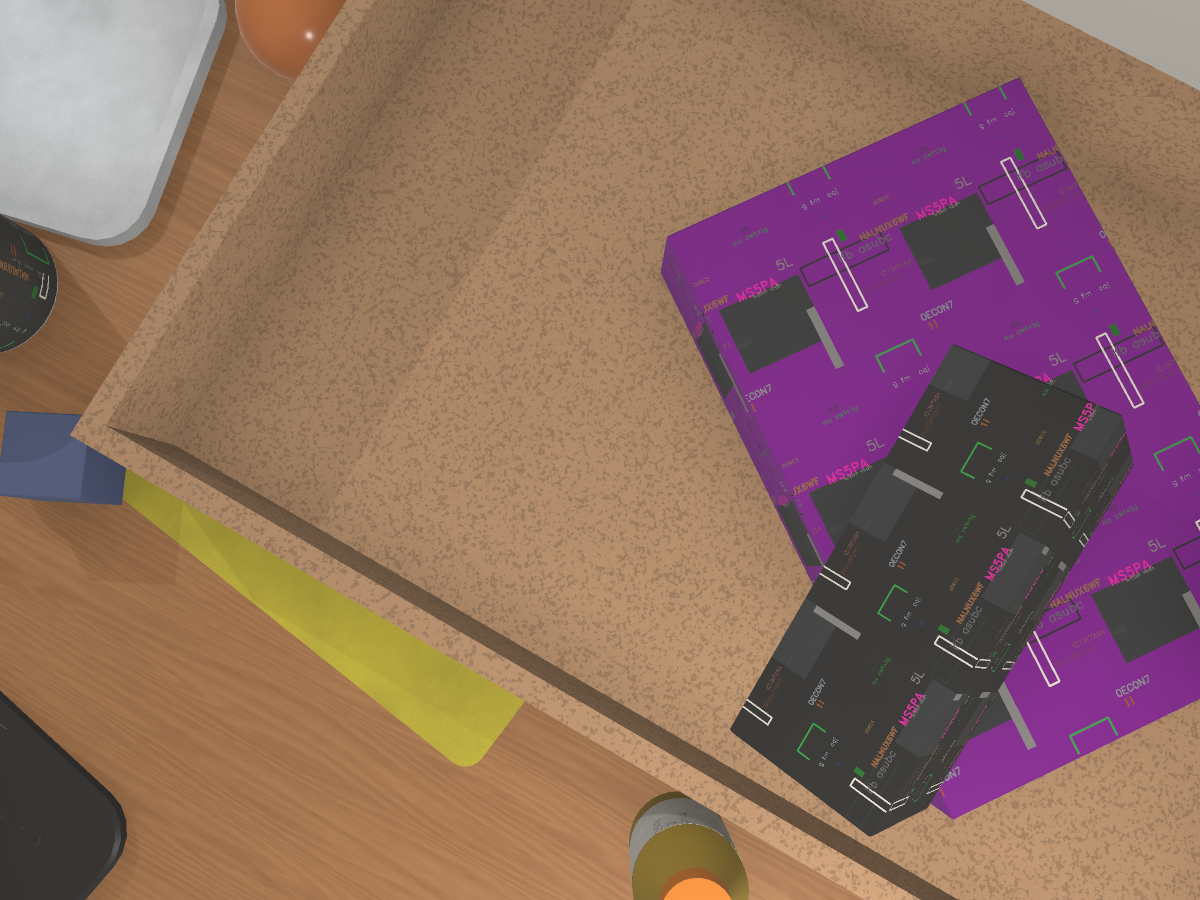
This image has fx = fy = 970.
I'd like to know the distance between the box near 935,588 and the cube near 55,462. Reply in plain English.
The straight-line distance between the box near 935,588 and the cube near 55,462 is 40.9 cm.
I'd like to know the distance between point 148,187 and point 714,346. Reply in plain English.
The straight-line distance between point 148,187 and point 714,346 is 31.7 cm.
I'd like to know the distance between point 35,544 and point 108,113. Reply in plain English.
The straight-line distance between point 35,544 and point 108,113 is 23.9 cm.
